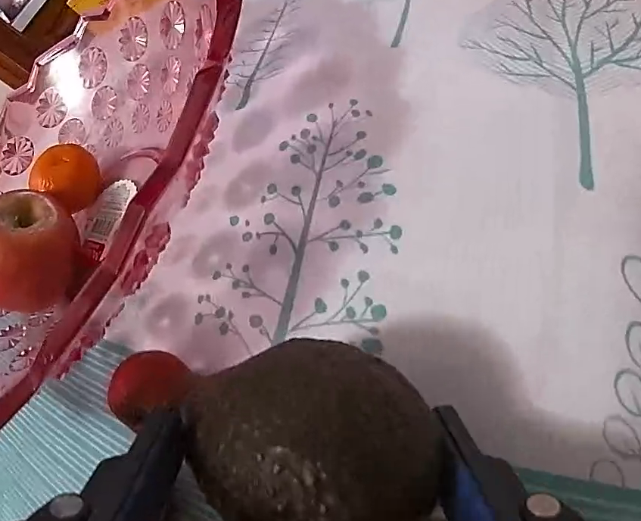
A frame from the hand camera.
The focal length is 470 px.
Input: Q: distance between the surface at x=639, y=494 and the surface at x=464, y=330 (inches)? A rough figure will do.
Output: My estimate is 3 in.
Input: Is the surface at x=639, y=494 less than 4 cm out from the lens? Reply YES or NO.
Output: NO
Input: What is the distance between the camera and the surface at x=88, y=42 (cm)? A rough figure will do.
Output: About 26 cm.
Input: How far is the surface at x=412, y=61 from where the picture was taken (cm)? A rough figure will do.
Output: 19 cm from the camera.
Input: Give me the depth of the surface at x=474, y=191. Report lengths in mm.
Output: 151 mm.
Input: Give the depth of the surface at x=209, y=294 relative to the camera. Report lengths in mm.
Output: The depth is 187 mm.
